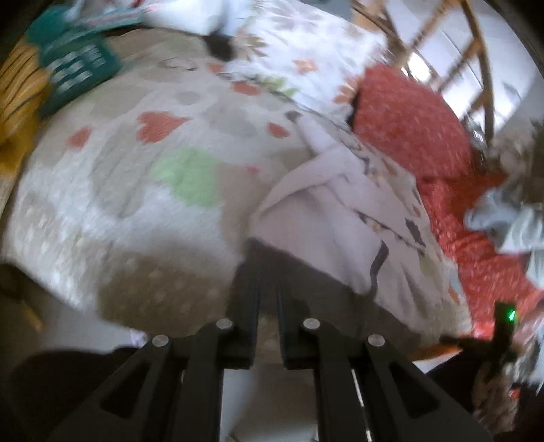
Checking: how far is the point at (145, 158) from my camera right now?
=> The camera is 8.5 inches from the point at (145, 158).
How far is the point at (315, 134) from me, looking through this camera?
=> Looks like 18.8 inches.
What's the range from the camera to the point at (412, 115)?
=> Its depth is about 22.5 inches.
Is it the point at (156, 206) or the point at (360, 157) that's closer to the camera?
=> Pretty sure it's the point at (156, 206).
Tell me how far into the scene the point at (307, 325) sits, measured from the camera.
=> About 2.9 inches.
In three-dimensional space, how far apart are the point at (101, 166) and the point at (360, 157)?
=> It's about 23.1 inches.
